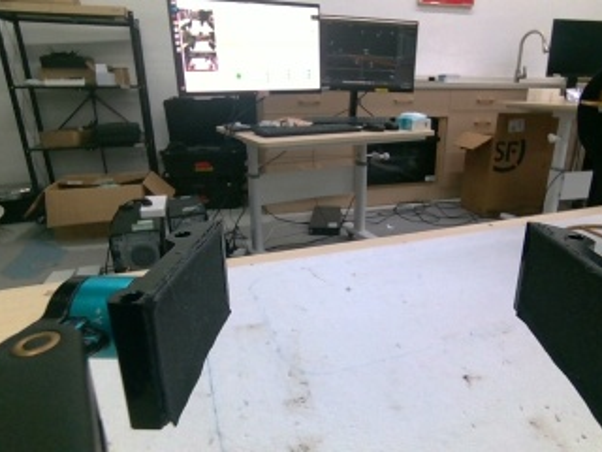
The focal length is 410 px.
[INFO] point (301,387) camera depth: 27.2 cm
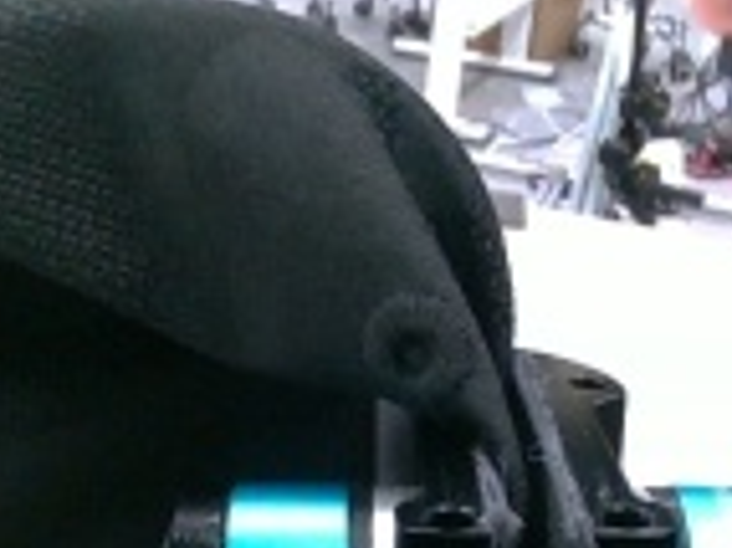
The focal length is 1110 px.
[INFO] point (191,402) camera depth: 10.4 cm
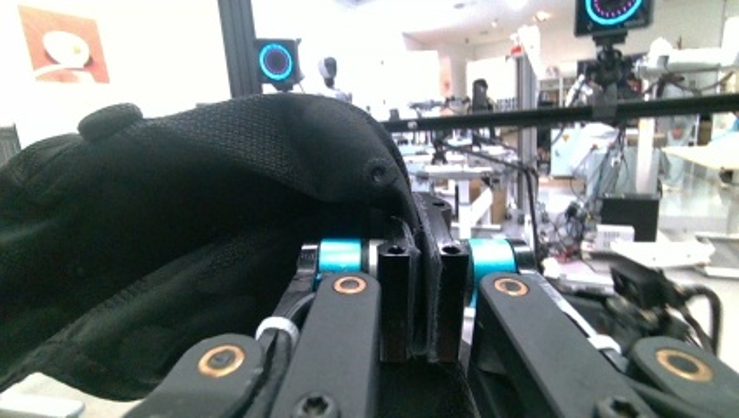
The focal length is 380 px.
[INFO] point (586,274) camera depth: 229.4 cm
